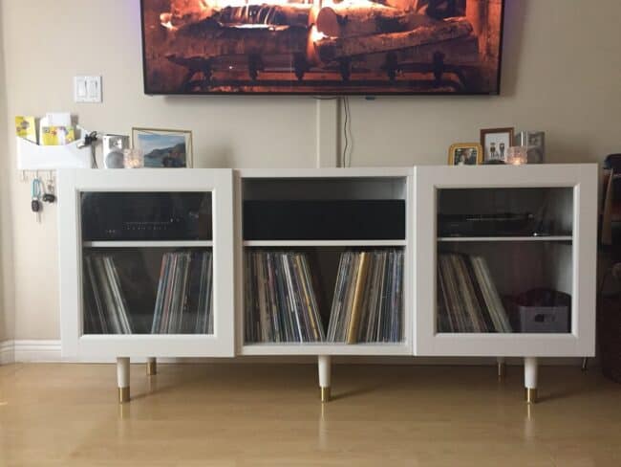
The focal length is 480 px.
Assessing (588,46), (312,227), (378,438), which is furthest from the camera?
(588,46)

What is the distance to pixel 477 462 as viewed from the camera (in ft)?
3.76

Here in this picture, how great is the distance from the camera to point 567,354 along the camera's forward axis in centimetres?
146

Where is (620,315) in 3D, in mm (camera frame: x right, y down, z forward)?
(1046, 276, 1625)

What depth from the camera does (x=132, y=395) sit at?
158 cm

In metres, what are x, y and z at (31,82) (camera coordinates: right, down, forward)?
(-1.08, -0.58, 1.85)

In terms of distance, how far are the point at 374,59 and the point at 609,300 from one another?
3.93ft

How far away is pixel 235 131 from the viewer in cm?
186

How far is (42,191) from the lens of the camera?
187 centimetres

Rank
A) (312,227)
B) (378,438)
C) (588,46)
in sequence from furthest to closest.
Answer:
1. (588,46)
2. (312,227)
3. (378,438)

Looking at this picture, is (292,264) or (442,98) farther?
(442,98)

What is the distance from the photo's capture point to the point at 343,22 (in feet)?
5.71

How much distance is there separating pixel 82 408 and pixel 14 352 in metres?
0.64

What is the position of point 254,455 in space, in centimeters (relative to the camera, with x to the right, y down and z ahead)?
(-14, 54, 118)

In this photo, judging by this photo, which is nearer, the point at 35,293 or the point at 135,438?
the point at 135,438

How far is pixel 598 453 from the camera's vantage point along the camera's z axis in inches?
46.9

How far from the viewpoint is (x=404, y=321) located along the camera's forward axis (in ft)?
4.95

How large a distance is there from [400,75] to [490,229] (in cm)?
67

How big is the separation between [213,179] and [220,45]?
23.6 inches

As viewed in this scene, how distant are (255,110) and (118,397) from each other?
1118 millimetres

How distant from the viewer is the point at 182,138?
177 centimetres

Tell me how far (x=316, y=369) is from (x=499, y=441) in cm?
73
